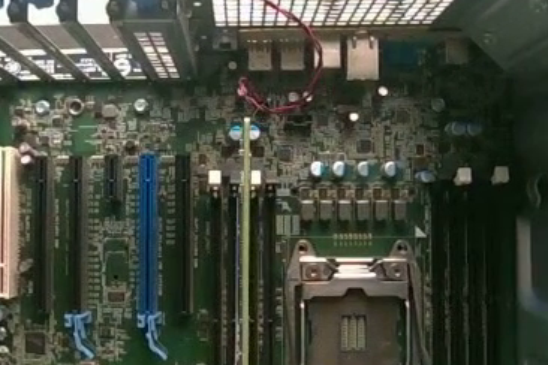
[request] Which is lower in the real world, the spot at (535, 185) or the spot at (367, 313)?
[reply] spot at (367, 313)
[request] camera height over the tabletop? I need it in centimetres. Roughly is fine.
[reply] 34
